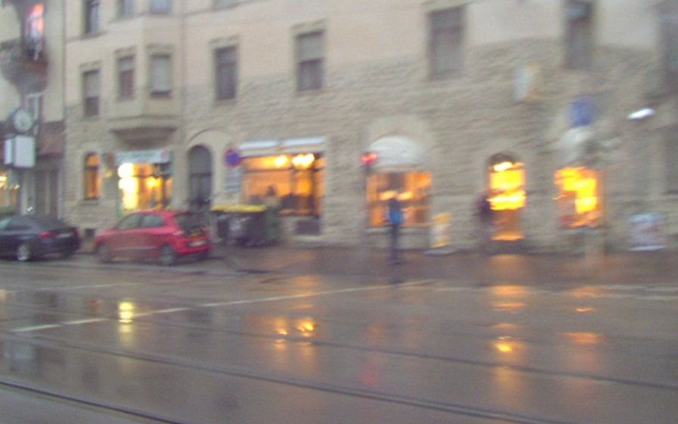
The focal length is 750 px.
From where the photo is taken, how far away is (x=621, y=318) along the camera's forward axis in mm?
9986

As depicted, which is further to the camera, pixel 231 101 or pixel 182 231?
pixel 231 101

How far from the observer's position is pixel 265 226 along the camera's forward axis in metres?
25.1

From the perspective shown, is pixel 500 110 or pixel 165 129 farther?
pixel 165 129

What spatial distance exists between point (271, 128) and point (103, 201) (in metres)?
9.29

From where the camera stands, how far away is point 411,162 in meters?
22.4

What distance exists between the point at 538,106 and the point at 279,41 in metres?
9.52

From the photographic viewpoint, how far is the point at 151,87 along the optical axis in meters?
28.3

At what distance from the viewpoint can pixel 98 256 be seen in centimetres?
2194

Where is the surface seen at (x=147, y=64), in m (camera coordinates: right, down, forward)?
(-7.33, -5.47, 28.15)

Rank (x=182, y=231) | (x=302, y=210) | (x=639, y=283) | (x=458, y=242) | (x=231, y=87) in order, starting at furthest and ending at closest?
(x=231, y=87) > (x=302, y=210) > (x=458, y=242) > (x=182, y=231) > (x=639, y=283)

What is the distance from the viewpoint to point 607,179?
22.2 meters

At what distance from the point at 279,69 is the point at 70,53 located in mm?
11707

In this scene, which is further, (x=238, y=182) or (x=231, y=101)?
(x=231, y=101)

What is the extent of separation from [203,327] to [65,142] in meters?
10.6

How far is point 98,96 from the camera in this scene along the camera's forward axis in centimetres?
3151

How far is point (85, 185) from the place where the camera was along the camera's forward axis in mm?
32054

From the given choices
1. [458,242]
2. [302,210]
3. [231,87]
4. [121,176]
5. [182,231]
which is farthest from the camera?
[121,176]

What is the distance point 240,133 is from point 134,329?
345 inches

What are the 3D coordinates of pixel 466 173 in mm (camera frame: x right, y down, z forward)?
(3701, -1093, 22213)

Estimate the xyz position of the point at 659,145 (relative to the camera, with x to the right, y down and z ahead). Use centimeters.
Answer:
(948, -191, 2296)

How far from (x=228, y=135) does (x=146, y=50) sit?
15.5ft

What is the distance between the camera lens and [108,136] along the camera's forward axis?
101ft
